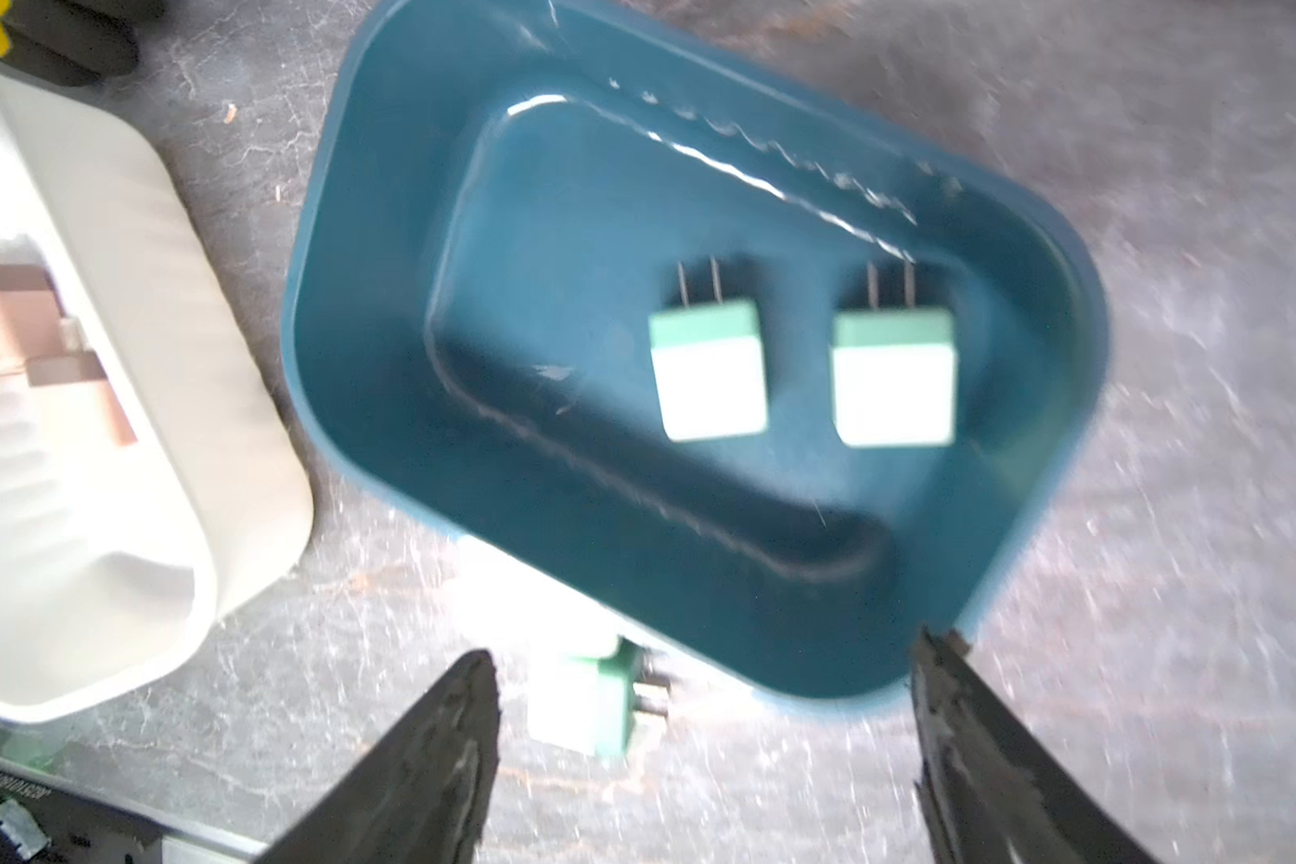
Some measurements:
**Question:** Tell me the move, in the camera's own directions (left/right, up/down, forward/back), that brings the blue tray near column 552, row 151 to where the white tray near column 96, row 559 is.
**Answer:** left 0.264 m; down 0.180 m; forward 0.061 m

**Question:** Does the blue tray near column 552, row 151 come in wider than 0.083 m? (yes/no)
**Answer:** yes

